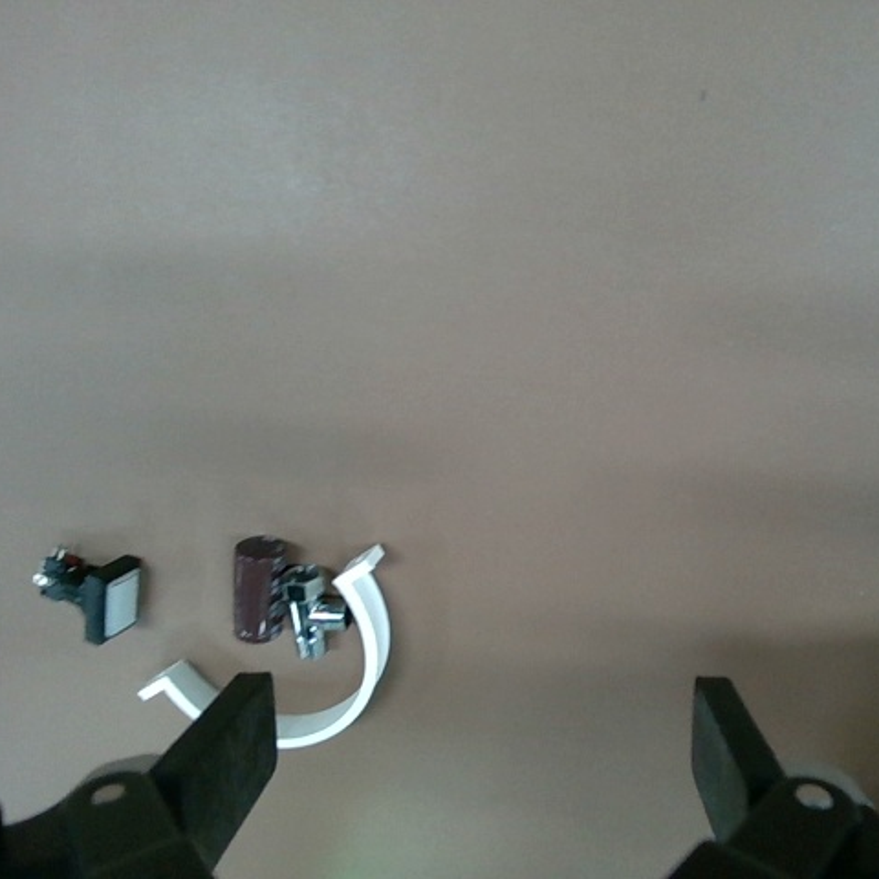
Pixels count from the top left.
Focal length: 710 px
Left or right of the claw is the brown cylinder at <259, 586>? Reply in plain English.
To reach the brown cylinder at <259, 586>, the hand has to go left.
is the gripper right of the small black switch at <105, 599>
Answer yes or no.
yes
Camera view: the white curved clip at <372, 647> left or right of the gripper? Reply in plain English.
Horizontally, the white curved clip at <372, 647> is offset from the gripper to the left.
